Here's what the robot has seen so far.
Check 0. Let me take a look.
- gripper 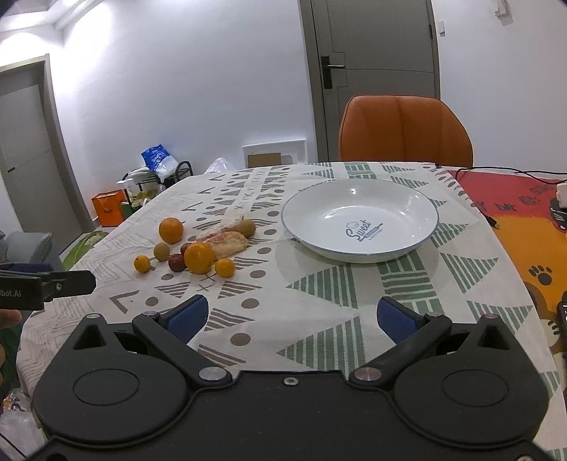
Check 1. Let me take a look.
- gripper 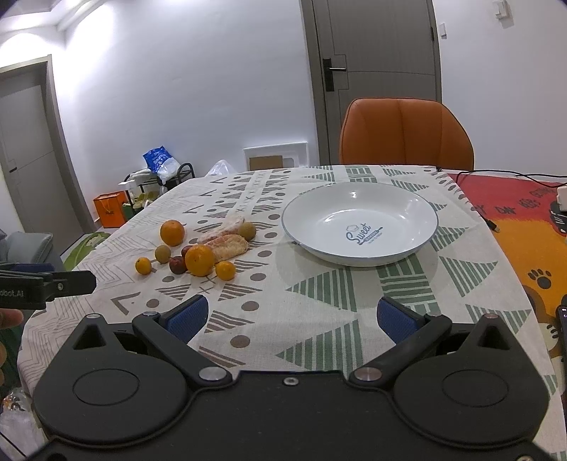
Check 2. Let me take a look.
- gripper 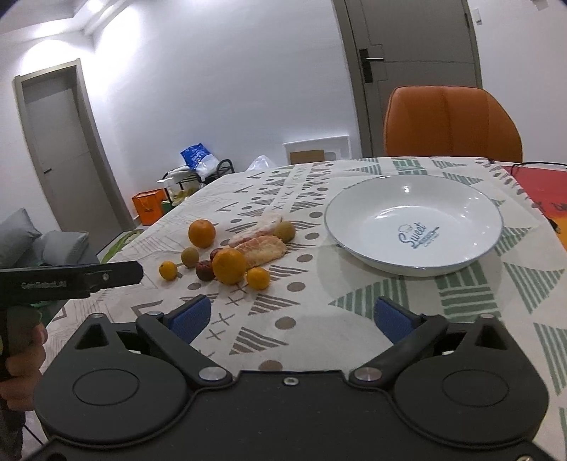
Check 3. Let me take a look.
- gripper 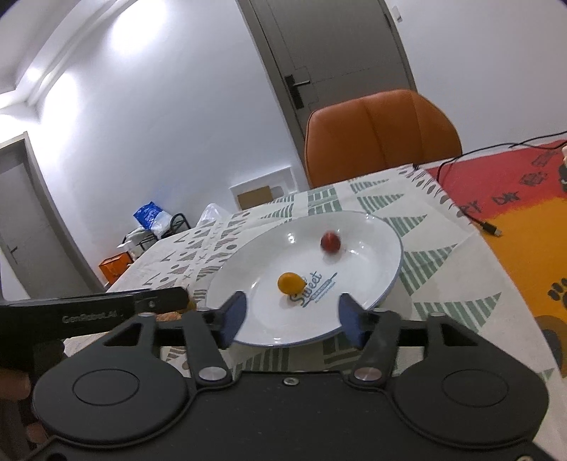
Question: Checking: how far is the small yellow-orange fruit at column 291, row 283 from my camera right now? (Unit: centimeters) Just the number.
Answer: 26.6

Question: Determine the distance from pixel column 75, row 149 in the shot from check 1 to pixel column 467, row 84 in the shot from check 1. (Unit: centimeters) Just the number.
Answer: 330.5

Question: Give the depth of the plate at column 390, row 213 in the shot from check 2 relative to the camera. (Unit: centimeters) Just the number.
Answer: 33.2

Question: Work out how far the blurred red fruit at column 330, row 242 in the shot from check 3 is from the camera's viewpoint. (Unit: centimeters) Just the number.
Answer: 29.8

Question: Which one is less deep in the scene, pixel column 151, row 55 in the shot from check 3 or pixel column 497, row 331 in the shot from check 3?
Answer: pixel column 497, row 331 in the shot from check 3

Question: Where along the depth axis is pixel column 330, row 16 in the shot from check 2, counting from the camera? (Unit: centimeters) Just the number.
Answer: 124.3

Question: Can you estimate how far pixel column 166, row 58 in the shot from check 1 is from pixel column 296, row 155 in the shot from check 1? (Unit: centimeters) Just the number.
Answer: 129.9

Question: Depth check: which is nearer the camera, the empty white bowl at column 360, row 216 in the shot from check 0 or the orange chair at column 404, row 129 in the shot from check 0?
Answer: empty white bowl

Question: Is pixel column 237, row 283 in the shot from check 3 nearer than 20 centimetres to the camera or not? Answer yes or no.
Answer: no

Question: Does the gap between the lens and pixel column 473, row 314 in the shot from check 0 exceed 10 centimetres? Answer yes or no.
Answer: yes

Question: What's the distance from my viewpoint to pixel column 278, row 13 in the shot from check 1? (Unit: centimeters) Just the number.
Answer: 130.1

